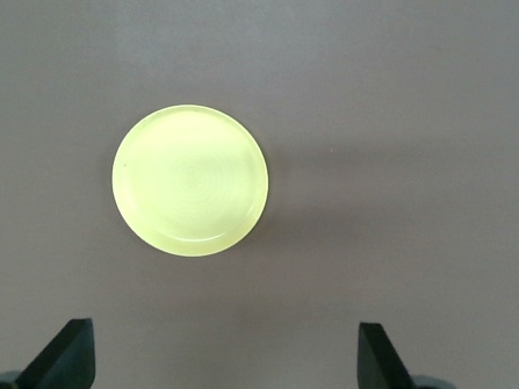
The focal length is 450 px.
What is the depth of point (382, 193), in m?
0.553
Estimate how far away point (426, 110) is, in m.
0.535
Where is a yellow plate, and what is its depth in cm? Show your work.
Position in the image: (188, 168)
Endpoints: (113, 180), (267, 180)
Apparent size = 267 - 113 = 154 px
True size ~ 18.4 cm
Depth = focal length * true size / apparent size = 450 * 18.4 / 154 = 53.8 cm
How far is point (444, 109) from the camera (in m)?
0.535
